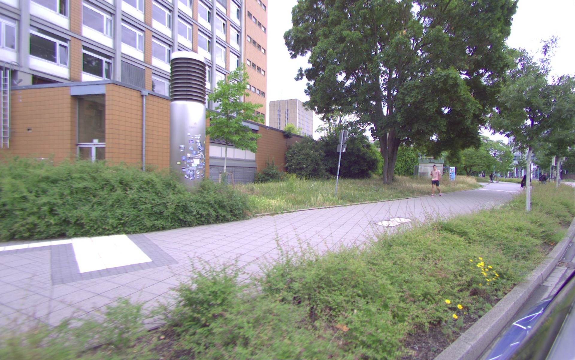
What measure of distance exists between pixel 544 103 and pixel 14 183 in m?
12.6

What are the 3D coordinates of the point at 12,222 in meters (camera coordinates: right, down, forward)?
(-4.99, 0.80, 5.48)

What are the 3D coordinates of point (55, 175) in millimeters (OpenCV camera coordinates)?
(-4889, -15, 6373)

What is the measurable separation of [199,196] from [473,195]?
16857 millimetres

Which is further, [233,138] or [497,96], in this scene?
[233,138]

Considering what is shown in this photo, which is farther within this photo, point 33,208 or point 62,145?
point 62,145

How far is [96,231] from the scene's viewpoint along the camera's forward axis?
19.3 ft

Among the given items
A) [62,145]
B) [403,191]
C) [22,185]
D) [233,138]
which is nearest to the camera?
[22,185]

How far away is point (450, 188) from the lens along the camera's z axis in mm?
21925

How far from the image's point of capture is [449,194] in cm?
1795

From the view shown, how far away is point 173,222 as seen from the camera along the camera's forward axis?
6905 mm

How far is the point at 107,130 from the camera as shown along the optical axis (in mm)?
13116

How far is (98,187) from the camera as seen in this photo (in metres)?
6.59

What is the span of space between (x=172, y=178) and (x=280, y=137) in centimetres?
2010

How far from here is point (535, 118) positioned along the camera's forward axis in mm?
8547

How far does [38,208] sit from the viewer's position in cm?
576

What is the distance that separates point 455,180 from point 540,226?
24.9 metres

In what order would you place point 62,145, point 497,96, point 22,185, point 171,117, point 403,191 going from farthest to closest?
1. point 403,191
2. point 62,145
3. point 497,96
4. point 171,117
5. point 22,185

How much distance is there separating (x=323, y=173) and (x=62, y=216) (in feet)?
77.4

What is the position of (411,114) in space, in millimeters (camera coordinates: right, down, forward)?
(7697, -3604, 17842)

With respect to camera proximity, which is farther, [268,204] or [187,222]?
[268,204]

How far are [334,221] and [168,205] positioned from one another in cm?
432

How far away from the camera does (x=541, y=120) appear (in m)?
8.52
